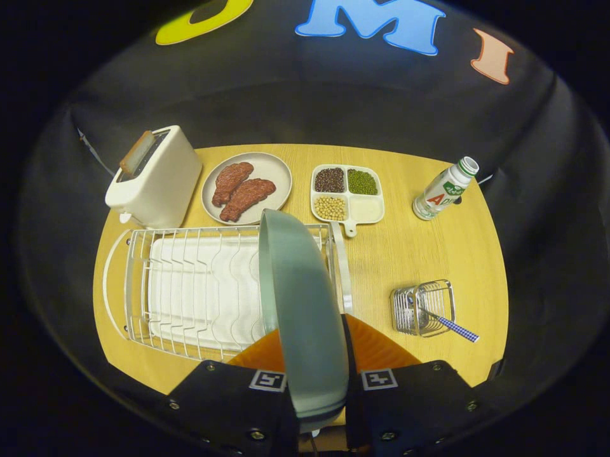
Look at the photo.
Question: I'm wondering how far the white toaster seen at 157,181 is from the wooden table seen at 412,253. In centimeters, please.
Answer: I'd say 51.5 cm.

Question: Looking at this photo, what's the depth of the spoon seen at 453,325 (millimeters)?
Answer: It's about 223 mm away.

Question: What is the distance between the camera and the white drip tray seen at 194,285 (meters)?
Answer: About 0.332 m from the camera.

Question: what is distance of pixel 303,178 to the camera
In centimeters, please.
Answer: I'd estimate 46.7 cm.

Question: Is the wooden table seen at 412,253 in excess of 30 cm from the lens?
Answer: yes

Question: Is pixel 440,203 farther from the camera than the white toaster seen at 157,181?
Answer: yes

